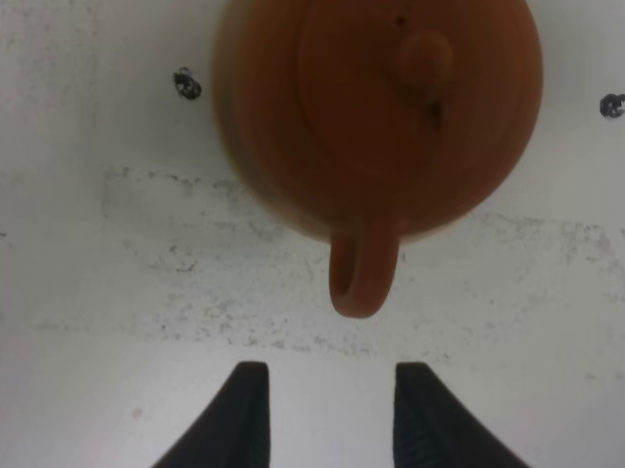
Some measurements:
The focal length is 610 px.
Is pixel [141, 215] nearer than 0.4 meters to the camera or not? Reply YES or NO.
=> YES.
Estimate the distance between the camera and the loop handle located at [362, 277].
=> 0.165 meters.
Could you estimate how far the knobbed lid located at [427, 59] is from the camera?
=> 0.143 meters.
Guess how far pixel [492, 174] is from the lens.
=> 0.163 meters.
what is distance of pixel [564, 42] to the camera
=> 0.220 meters.
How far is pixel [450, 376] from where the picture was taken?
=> 0.232 meters.
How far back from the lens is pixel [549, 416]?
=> 0.238 meters.
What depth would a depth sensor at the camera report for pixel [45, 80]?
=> 0.206 meters.
